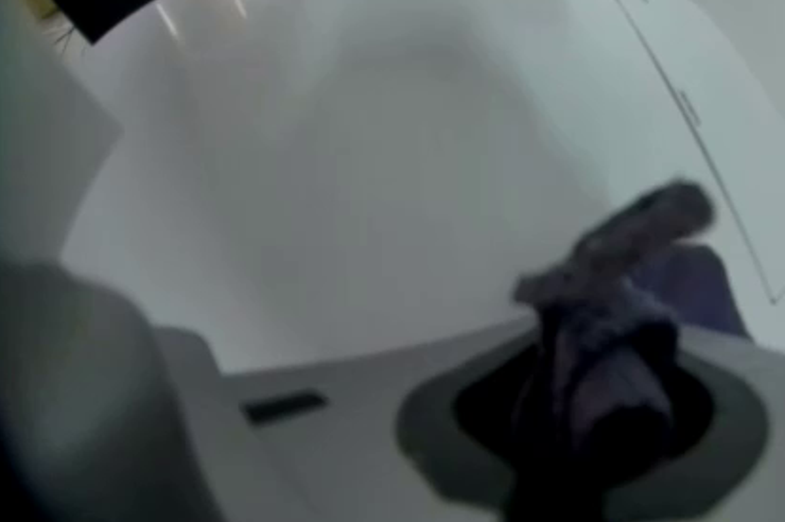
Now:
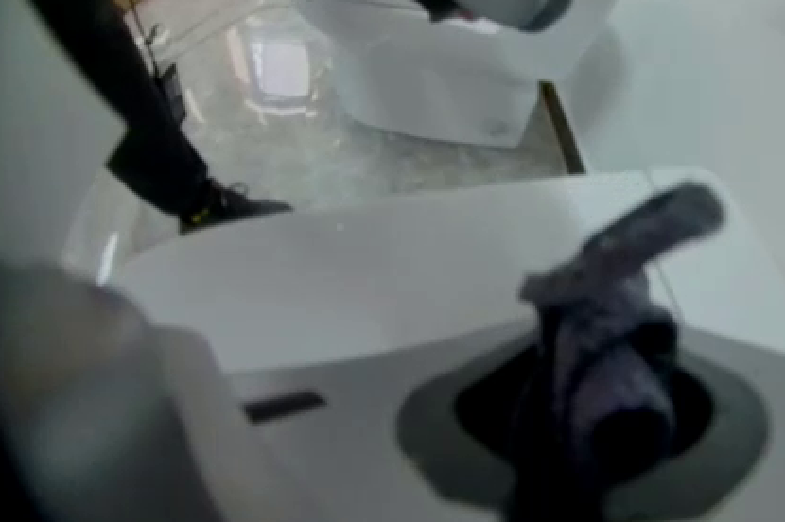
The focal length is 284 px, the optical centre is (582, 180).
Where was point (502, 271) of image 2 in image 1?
out of view
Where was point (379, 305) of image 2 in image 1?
out of view
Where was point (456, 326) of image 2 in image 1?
[442, 13]
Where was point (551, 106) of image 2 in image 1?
hidden
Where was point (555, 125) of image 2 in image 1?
hidden
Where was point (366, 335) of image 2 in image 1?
[358, 11]
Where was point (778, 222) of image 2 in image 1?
[768, 69]
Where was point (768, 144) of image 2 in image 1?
out of view
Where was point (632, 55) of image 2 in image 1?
out of view
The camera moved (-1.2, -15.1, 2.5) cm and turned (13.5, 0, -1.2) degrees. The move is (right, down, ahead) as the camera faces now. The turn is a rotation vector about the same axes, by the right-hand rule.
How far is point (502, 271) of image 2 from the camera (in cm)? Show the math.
Match in image 1: out of view, so can't triangulate
Depth by eye: about 17.7 cm
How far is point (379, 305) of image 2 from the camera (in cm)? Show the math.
Match in image 1: out of view, so can't triangulate
Depth by eye: about 13.2 cm
